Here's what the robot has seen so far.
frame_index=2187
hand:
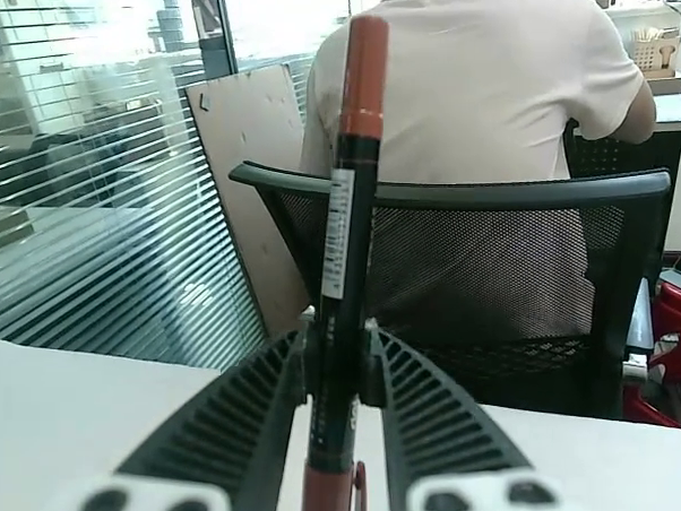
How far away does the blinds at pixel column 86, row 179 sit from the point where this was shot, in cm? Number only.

92.4

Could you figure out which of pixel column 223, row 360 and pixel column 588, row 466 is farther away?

pixel column 223, row 360

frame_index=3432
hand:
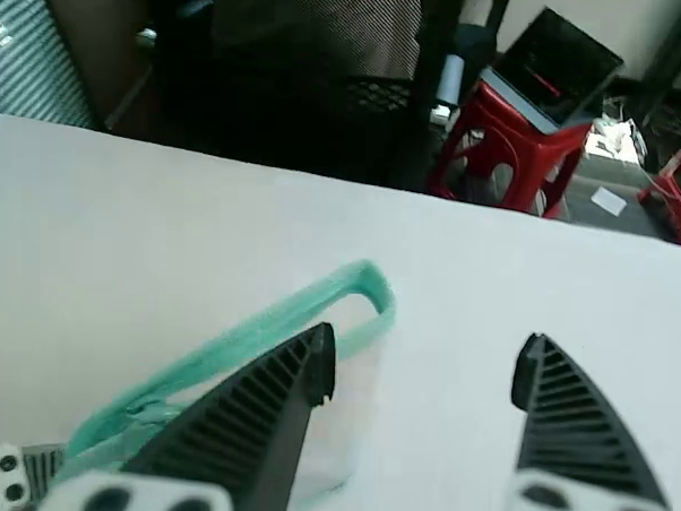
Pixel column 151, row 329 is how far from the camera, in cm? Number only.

39.6

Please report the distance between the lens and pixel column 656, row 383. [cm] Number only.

43.0

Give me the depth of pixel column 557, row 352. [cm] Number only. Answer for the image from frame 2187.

67.2

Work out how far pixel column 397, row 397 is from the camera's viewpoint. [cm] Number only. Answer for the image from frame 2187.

10.3

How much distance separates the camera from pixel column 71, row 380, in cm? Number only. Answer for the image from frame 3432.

36.5

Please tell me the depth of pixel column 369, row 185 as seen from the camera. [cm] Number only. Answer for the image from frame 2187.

13.9

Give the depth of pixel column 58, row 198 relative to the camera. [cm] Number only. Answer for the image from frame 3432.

45.7

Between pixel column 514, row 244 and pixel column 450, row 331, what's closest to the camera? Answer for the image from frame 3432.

pixel column 450, row 331

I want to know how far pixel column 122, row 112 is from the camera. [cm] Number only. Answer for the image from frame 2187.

99.1

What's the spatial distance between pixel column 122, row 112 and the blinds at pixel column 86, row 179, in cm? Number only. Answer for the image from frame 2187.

15.7

